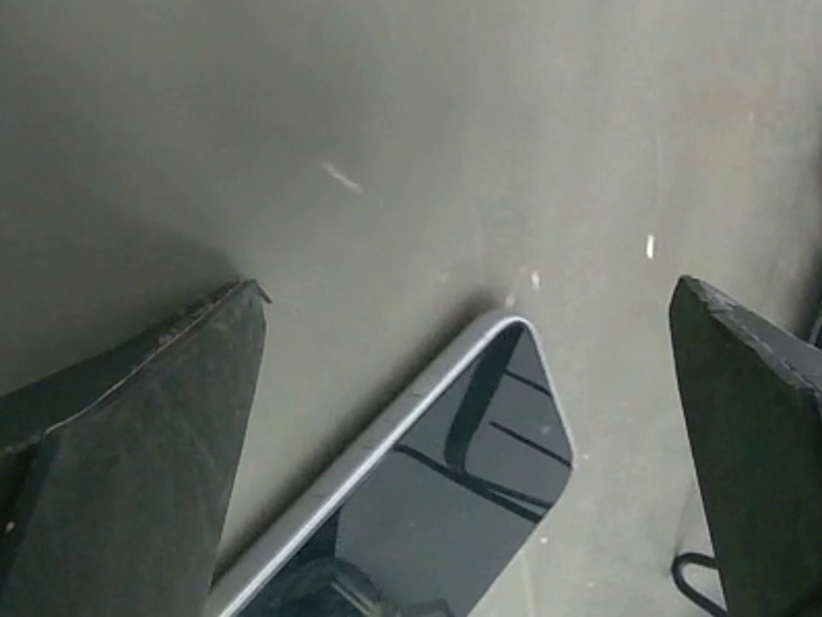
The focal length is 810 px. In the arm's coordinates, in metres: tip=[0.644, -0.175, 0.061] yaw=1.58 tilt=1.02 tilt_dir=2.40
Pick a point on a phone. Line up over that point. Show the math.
Phone: at (352, 593)
Going straight down, the gripper lands at: (352, 269)
Offset right in the image ≈ -0.004 m
Offset up in the image ≈ -0.076 m
Image right, in the arm's axes = (cos(yaw), sin(yaw)) = (cos(1.58), sin(1.58)) = (-0.009, 1.000)
Image up, in the arm's axes = (-sin(yaw), cos(yaw)) = (-1.000, -0.009)
Move = offset right × image right + offset up × image up = -0.004 × (-0.009, 1.000) + (-0.076) × (-1.000, -0.009) = (0.076, -0.003) m
Target = tip + move = (0.644, -0.175) + (0.076, -0.003) = (0.720, -0.178) m
Length of the move = √(0.076² + (-0.003)²) = 0.076 m
Already lined up (within 0.02 m)? 0.076 ≥ 0.02, so no
